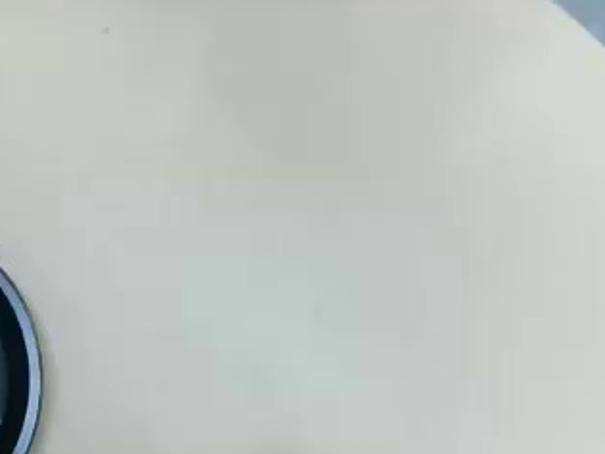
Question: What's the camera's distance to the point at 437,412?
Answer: 26.2 centimetres

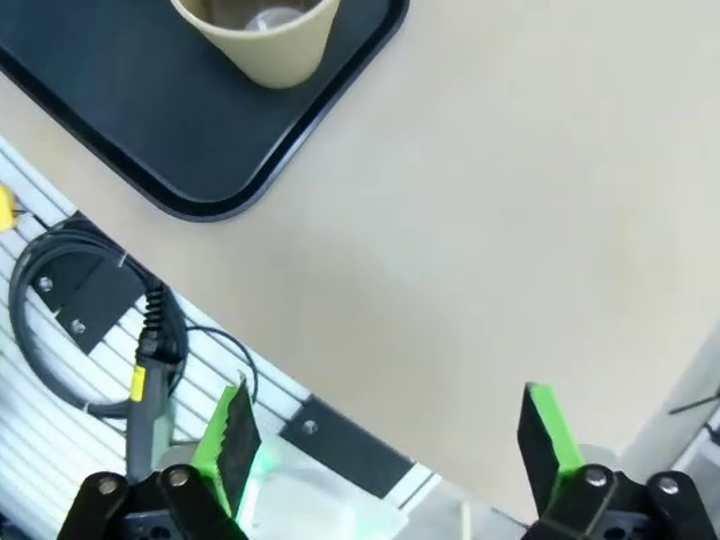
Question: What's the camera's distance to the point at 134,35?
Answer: 32.4 centimetres

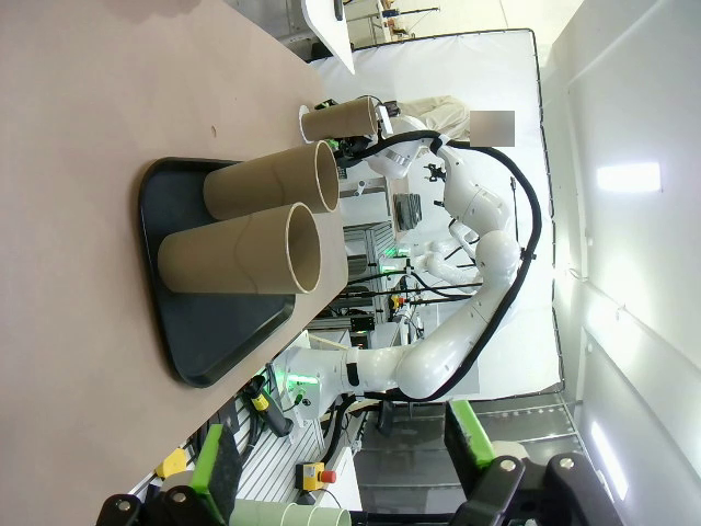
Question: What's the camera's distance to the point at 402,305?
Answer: 269.6 centimetres

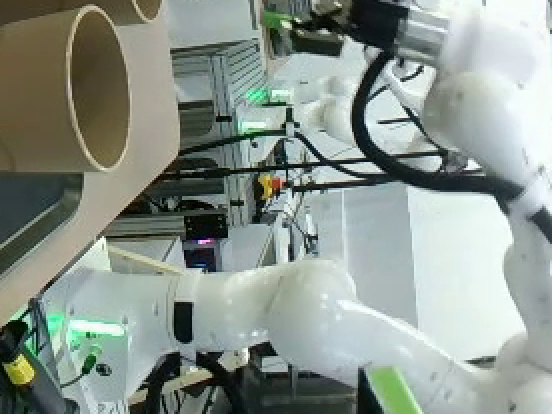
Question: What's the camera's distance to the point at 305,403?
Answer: 449.8 centimetres

